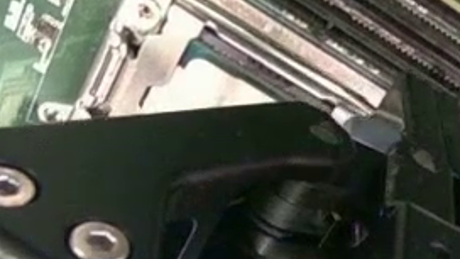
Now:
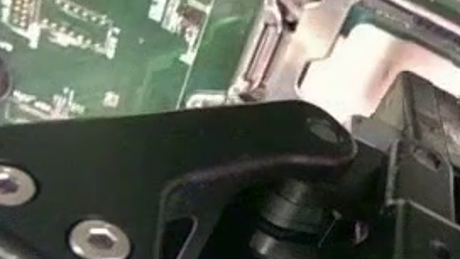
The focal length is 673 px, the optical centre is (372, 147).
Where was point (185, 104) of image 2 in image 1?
[37, 109]
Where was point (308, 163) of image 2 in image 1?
on the gripper
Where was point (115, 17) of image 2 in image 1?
out of view
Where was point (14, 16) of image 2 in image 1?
out of view
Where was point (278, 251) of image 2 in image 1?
on the gripper
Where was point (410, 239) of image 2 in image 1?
on the gripper
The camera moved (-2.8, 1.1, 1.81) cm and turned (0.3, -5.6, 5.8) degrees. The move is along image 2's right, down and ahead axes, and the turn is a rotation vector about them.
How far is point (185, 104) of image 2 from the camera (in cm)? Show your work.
In image 1: (37, 109)
Lens distortion: small
Corrected for the turn = (37, 109) rotated by (-0.3, 5.6, -5.8) degrees = (114, 143)
Shift in x = 114 - 185 = -71 px
Pixels from centre = 114 - 372 = -258 px
Depth = (focal length * move right - pixels from centre * move ahead) / shift = (673 * (-2.8) - (-258) * 1.81) / (-71) = (-1884.4 - (-466.98)) / (-71) = -1417.42 / (-71) = 20.0 cm
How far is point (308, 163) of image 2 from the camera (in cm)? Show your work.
In image 1: it moves with the camera, so can't triangulate
Estimated depth ~ 10.5 cm
